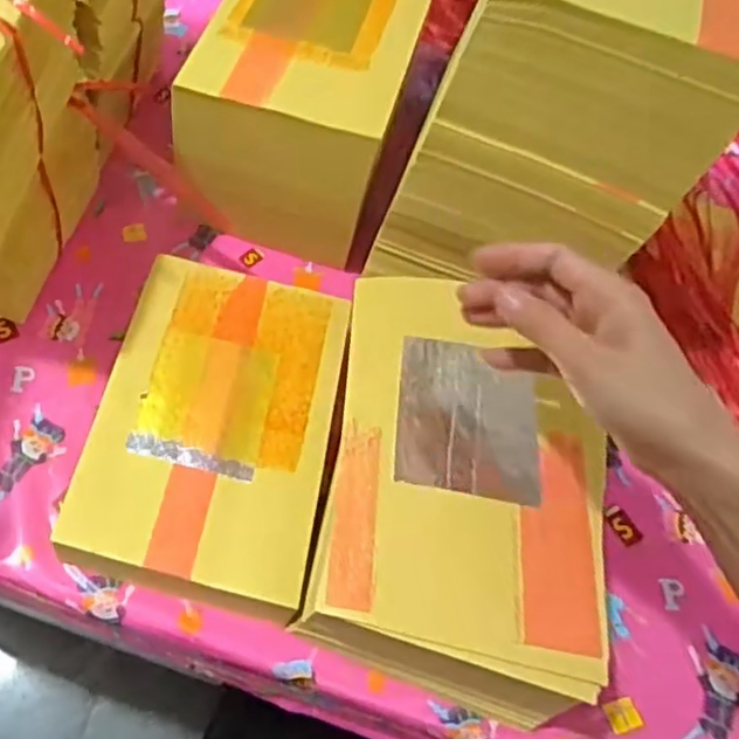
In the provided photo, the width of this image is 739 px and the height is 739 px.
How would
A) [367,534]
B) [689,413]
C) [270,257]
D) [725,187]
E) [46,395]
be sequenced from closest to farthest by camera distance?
[689,413] → [367,534] → [46,395] → [270,257] → [725,187]

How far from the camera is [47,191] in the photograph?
20.19 inches

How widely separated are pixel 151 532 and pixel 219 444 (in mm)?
74

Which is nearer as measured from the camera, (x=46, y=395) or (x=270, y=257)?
(x=46, y=395)

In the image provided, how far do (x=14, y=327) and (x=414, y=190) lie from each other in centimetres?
33.3

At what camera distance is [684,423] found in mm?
365

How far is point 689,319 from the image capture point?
0.673 meters

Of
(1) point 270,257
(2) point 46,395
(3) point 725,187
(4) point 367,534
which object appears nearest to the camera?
(4) point 367,534

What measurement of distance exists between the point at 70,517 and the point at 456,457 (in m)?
0.248

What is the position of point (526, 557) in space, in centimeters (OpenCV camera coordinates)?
(8.6, 10.7, 46.9)

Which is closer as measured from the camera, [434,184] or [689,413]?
[689,413]

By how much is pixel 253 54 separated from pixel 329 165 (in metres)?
0.107

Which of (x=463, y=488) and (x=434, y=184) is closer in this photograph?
(x=463, y=488)

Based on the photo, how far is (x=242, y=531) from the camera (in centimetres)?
48.4

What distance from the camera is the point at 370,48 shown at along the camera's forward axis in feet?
1.826

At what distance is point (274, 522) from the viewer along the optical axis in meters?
0.493

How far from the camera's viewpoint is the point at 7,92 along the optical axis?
1.258ft

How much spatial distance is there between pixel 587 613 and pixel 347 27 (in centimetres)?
44.1

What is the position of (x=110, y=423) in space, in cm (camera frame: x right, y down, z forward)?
(-18.0, 3.7, 49.0)

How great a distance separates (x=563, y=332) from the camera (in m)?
0.387

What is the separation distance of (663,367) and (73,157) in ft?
1.460

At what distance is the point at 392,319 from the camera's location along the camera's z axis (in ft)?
1.705

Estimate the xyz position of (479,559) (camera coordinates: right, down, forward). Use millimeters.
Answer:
(59, 108, 461)
